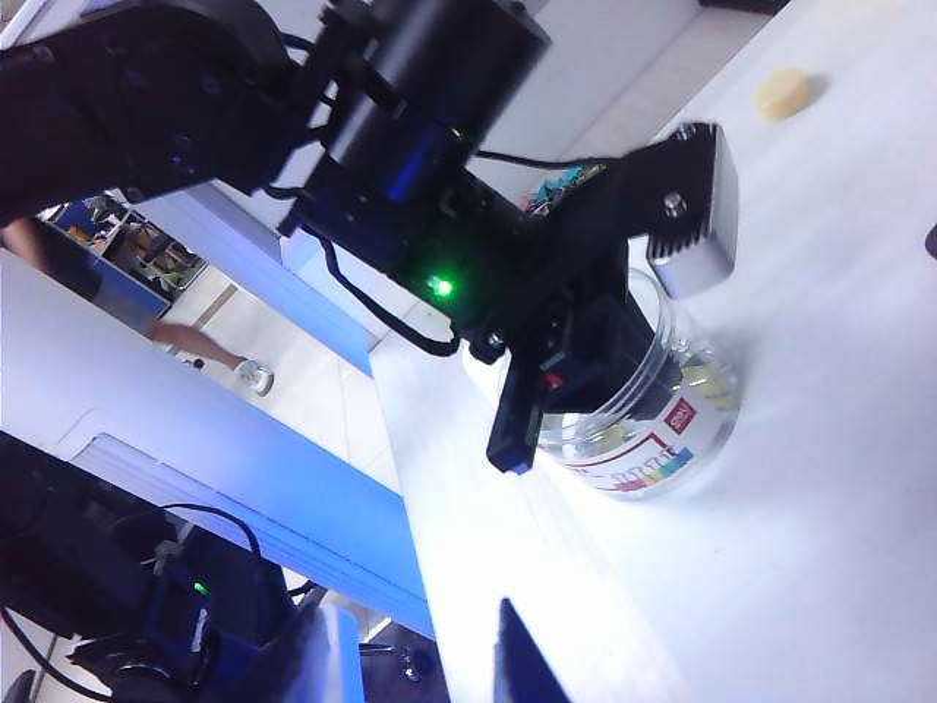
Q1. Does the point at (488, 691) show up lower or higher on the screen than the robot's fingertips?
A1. lower

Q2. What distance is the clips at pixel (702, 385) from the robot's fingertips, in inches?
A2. 9.1

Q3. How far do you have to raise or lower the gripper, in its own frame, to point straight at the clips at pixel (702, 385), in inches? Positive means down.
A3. 3.5

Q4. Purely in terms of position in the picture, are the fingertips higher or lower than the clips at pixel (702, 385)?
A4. lower

